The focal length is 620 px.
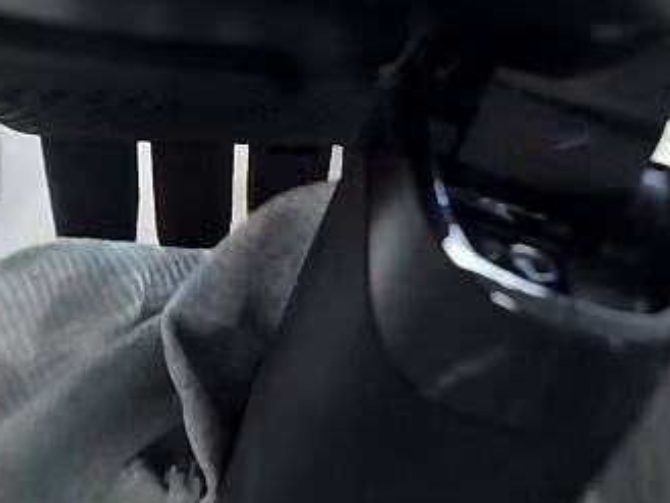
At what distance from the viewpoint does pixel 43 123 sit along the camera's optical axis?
83mm

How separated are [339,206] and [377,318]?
1.4 centimetres

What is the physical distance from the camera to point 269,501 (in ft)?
0.262

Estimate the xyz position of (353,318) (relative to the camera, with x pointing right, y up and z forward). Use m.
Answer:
(0.002, -0.007, 0.067)

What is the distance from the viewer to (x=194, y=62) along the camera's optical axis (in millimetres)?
67

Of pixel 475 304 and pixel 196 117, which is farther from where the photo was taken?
pixel 196 117

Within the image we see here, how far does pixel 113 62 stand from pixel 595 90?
51mm

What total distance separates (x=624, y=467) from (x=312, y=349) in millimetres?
37

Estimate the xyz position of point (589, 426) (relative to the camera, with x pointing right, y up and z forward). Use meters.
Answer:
(0.025, -0.017, 0.065)

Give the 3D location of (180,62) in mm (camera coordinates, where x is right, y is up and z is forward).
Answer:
(-17, 21, 66)

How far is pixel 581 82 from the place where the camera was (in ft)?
0.209

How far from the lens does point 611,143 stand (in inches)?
2.61

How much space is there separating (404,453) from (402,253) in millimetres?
23

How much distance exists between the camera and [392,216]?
62 mm

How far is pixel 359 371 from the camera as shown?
0.223ft

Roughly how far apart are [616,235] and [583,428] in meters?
0.021

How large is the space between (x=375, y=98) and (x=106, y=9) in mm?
31

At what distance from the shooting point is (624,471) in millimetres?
73

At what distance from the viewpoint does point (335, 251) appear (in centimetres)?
7.0
